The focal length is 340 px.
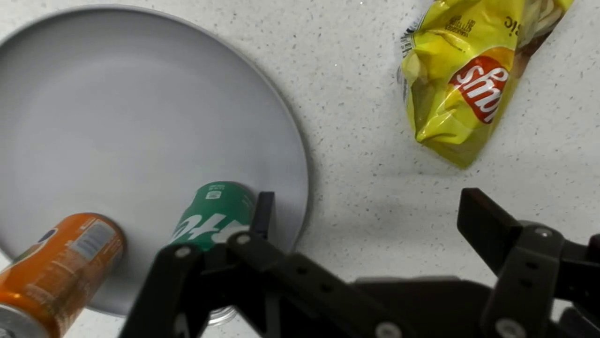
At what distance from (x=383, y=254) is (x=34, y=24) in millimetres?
330

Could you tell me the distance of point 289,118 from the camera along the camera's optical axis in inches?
10.40

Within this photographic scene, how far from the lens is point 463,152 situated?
0.27m

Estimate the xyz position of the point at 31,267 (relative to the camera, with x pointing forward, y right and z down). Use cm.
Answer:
(21.7, -17.1, 6.2)

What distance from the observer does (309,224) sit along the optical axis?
0.31m

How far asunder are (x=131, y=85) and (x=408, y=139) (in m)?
0.22

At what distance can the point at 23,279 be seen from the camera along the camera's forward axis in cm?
20.8

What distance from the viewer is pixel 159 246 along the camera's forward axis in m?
0.30

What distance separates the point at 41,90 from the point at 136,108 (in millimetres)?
66

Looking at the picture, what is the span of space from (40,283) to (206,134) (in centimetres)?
14.3

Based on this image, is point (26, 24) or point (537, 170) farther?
point (537, 170)

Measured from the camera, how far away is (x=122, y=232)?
29.7cm

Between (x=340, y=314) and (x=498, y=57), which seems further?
(x=498, y=57)

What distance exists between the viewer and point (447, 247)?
1.073 feet

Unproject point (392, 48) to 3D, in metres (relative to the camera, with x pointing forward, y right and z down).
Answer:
(0.260, 0.068, -0.091)

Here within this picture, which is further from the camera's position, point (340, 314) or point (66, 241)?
point (66, 241)

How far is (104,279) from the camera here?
0.27 m
